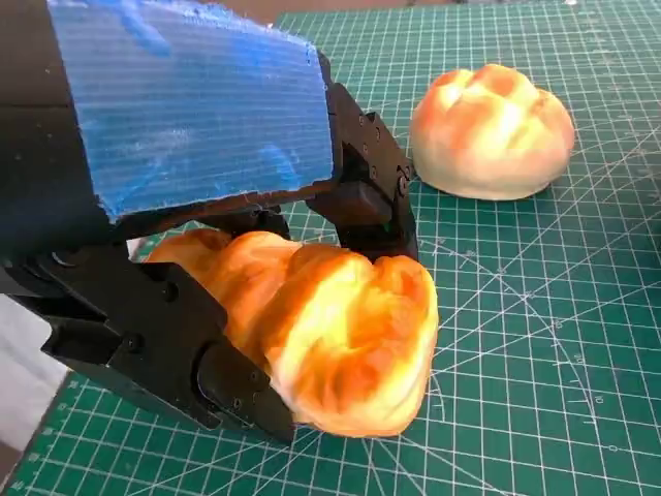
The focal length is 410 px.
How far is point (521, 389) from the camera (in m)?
0.150
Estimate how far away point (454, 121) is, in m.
0.186
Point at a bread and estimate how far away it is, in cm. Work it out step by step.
Pixel: (492, 136)
Edges: (410, 132), (573, 132)
Apparent size = 573 − 410 = 163 px
Actual size ≈ 7.5 cm
Depth = focal length × actual size / apparent size = 410 × 7.5 / 163 = 18.9 cm
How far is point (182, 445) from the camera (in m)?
0.152
